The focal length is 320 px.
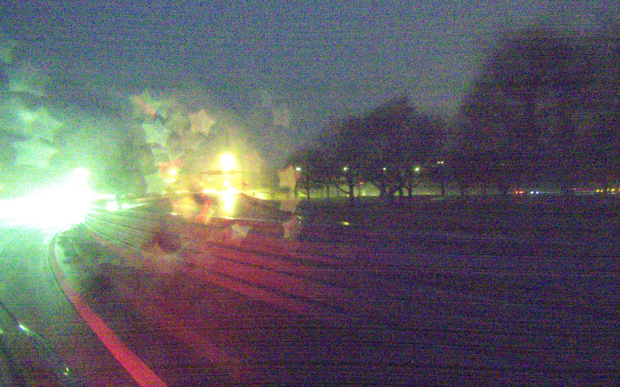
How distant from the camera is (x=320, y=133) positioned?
43.3 meters

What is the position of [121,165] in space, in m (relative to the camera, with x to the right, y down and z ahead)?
(-39.67, -5.65, 69.63)

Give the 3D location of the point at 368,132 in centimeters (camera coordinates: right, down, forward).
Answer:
(577, -537, 2948)

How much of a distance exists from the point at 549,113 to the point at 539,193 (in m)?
5.24

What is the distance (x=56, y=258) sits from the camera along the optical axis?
8.37 m

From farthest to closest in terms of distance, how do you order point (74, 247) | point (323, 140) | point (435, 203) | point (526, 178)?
point (435, 203)
point (323, 140)
point (526, 178)
point (74, 247)

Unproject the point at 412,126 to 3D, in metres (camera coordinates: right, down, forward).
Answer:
(10.54, -6.30, 31.71)

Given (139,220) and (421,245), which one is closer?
(139,220)

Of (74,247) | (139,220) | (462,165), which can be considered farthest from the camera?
(462,165)

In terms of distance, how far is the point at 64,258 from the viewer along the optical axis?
8.47 meters

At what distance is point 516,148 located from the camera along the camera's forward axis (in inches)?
664

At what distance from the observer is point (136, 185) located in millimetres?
77266

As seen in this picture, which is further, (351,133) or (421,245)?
(351,133)

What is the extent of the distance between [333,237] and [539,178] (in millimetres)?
15387

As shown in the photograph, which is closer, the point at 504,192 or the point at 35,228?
the point at 35,228

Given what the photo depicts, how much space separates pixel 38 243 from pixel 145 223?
370 inches

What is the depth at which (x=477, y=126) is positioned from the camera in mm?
17408

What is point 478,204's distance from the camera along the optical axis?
158ft

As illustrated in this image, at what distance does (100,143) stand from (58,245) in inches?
387

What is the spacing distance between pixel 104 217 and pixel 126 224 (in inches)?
69.5

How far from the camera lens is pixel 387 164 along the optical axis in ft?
109

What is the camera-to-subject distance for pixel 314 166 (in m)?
44.1

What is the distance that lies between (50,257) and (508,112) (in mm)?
19736
